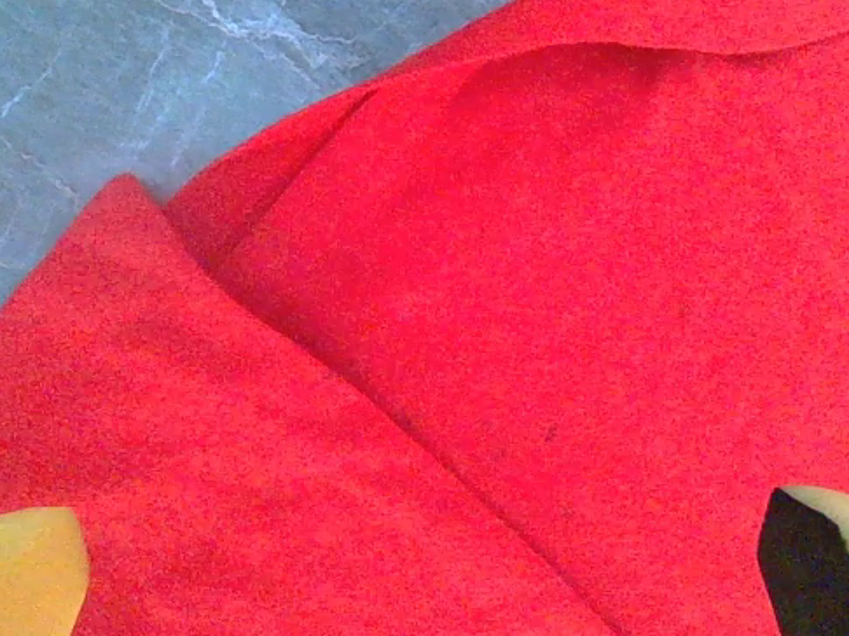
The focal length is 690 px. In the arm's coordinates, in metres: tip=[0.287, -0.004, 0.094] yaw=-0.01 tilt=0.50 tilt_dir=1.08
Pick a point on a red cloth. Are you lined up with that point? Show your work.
Red cloth: at (444, 392)
Going straight down, the gripper lands at: (347, 410)
Error right in the picture ≈ 0.026 m
Error up in the picture ≈ 0.002 m
Picture right, in the arm's axes = (cos(yaw), sin(yaw)) = (cos(-0.01), sin(-0.01)) = (1.000, -0.010)
Picture up, in the arm's axes = (-sin(yaw), cos(yaw)) = (0.010, 1.000)
Move = error right · picture right + error up · picture up = 0.026 · (1.000, -0.010) + 0.002 · (0.010, 1.000) = (0.026, 0.002) m
Target = tip + move = (0.287, -0.004) + (0.026, 0.002) = (0.313, -0.002) m
Length of the move = √(0.026² + 0.002²) = 0.026 m
Lined up (within 0.02 m)? 0.026 ≥ 0.02, so no
